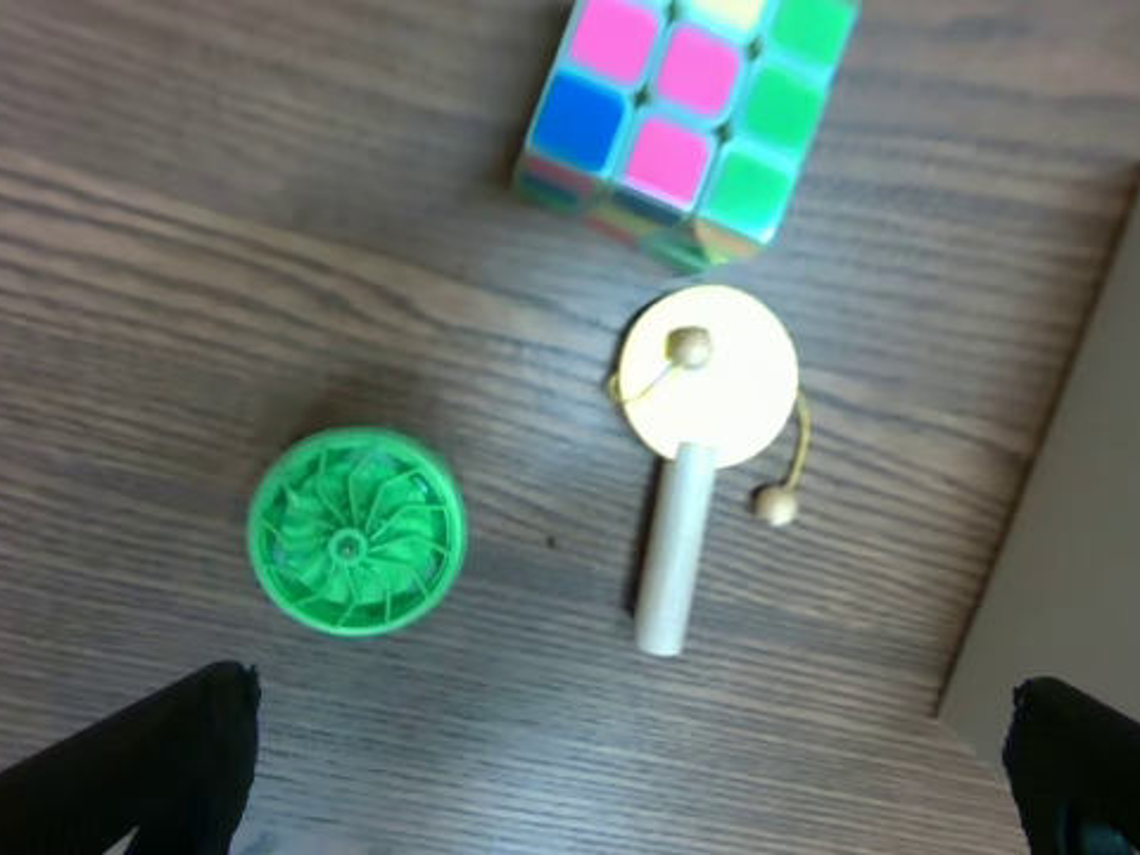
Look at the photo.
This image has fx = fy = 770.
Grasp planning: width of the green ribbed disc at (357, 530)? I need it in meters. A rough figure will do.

0.05 meters

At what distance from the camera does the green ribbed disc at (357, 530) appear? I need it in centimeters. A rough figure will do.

18 centimeters

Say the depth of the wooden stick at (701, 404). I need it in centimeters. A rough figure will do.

21 centimeters

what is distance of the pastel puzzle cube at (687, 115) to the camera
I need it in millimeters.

156 millimeters

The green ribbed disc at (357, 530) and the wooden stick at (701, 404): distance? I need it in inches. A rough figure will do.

4 inches

